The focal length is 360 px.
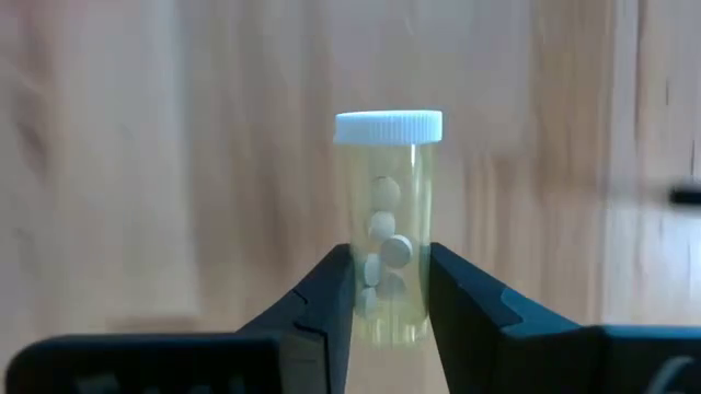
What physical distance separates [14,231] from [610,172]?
0.764 ft

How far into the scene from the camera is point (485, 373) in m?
0.064

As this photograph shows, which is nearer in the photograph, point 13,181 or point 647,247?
point 13,181

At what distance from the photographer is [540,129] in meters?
0.142

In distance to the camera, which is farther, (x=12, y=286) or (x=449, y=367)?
(x=12, y=286)

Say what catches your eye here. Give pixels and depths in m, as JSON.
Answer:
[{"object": "yellow bottle", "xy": [388, 223], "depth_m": 0.091}]

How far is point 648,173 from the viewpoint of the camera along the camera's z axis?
5.82 inches

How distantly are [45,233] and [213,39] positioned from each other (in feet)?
0.311

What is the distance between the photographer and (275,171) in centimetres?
13.5

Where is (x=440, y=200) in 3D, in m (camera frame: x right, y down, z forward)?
(0.033, 0.001, 0.141)

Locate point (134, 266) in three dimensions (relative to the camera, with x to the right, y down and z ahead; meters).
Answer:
(-0.085, 0.026, 0.134)

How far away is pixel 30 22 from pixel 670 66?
0.245m

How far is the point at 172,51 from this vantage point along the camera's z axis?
0.129 metres

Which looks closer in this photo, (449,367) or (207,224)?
(449,367)

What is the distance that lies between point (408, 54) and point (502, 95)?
0.134 ft

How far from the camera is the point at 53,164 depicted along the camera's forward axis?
128 mm

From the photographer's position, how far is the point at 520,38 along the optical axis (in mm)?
139

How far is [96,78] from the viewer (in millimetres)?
127
